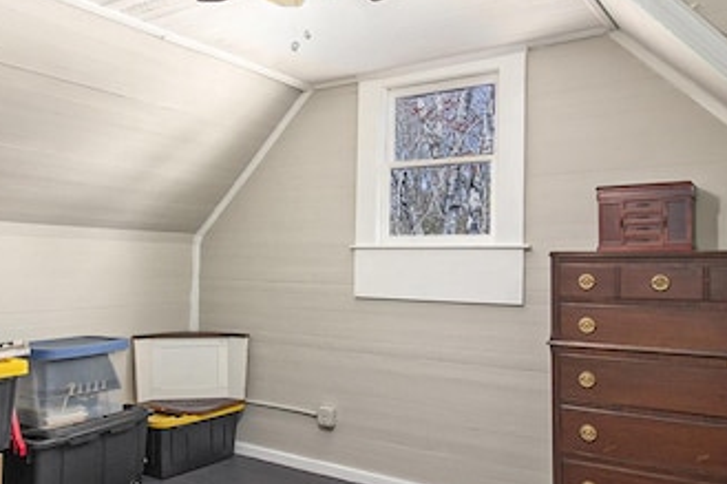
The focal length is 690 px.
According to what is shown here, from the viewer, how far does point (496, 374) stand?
3740 millimetres

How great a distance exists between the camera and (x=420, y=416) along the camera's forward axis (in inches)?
155

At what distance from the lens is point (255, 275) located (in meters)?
4.63

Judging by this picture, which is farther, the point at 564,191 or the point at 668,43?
the point at 564,191

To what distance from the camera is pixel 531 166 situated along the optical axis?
374 cm

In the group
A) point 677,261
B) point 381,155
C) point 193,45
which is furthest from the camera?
point 381,155

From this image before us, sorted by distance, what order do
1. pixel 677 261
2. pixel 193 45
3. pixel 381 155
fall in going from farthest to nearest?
pixel 381 155 > pixel 193 45 > pixel 677 261

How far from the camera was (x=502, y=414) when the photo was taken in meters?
3.70

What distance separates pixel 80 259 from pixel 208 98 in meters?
1.30

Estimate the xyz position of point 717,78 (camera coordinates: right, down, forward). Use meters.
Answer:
(1.34, -0.62, 2.91)

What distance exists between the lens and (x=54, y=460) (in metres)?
3.16

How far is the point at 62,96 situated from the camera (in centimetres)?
323

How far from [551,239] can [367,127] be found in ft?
4.14

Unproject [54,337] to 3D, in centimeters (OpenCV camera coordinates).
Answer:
(-185, 57, 390)

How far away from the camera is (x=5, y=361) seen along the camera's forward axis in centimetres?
299

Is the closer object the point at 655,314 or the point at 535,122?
the point at 655,314

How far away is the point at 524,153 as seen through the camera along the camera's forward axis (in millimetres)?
3753

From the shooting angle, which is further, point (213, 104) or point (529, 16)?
point (213, 104)

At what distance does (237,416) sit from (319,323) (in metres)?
0.89

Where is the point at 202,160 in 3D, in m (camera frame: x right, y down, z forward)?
(-1.03, -0.52, 4.30)

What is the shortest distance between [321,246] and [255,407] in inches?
46.6

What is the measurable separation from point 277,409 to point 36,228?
189 cm

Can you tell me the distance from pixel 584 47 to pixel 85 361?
305 centimetres
